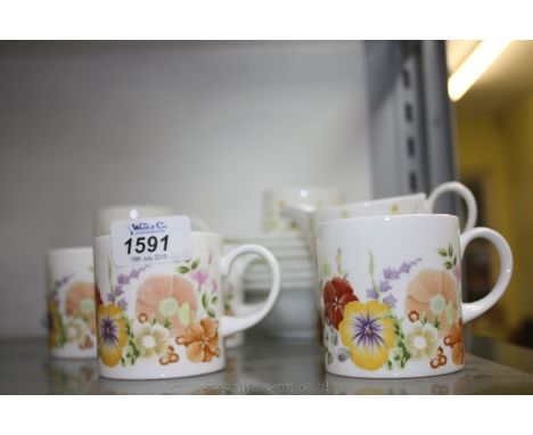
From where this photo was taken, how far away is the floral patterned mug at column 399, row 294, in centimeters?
51.5 cm
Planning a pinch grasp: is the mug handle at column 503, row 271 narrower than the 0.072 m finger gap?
yes
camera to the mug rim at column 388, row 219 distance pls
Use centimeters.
51.9 cm
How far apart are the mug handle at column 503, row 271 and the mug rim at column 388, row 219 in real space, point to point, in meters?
0.084 m
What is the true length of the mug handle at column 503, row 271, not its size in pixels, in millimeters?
49 mm
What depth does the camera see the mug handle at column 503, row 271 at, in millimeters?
553 mm
